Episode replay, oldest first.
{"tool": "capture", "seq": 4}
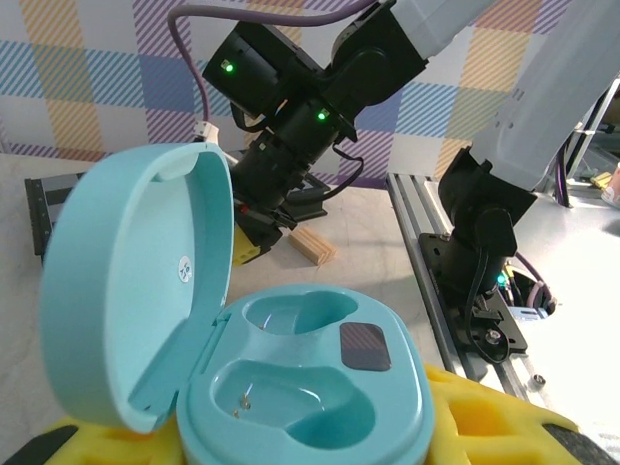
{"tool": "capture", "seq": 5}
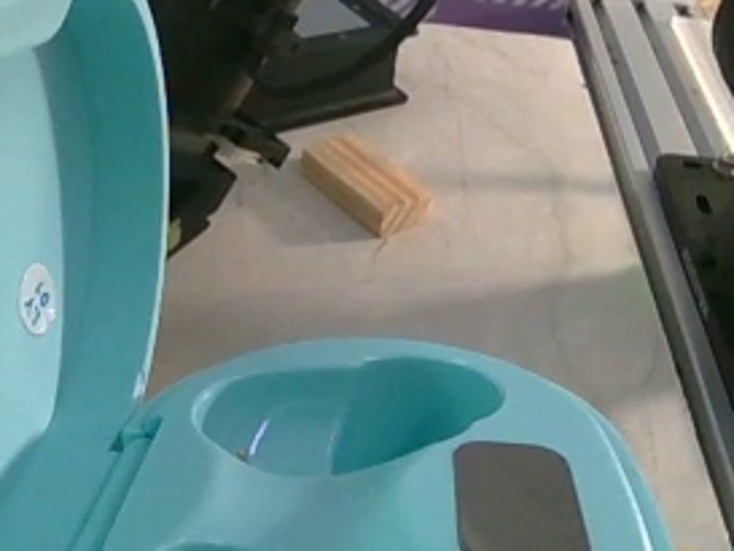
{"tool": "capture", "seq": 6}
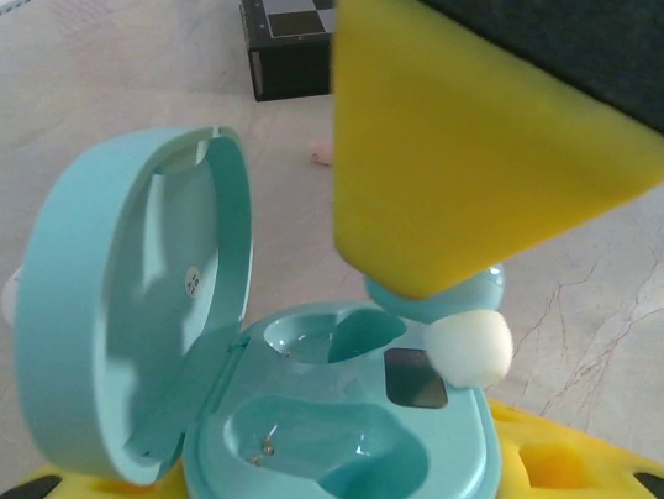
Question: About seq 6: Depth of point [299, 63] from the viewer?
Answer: Roughly 36 cm

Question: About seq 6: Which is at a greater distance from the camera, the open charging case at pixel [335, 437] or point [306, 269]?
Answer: Point [306, 269]

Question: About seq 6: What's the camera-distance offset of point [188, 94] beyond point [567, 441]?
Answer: Roughly 31 cm

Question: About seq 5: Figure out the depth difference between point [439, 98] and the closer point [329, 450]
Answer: Roughly 47 cm

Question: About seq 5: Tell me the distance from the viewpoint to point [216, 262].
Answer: Roughly 44 cm

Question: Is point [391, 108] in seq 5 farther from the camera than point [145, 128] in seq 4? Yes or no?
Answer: No

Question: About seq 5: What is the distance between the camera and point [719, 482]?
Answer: Roughly 38 cm

